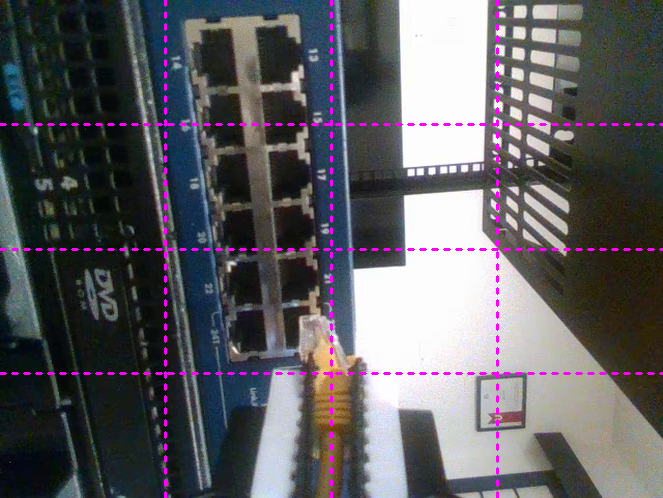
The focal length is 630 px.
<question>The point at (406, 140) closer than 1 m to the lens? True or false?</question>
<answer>false</answer>
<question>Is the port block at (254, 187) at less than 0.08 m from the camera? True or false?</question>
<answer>false</answer>
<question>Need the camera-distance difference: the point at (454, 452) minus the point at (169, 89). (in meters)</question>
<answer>My estimate is 4.17 m.</answer>
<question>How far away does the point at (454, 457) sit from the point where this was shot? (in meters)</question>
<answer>Around 4.33 m.</answer>
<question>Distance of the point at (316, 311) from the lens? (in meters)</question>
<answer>I'd estimate 0.17 m.</answer>
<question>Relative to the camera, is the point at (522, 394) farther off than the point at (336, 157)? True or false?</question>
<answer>true</answer>
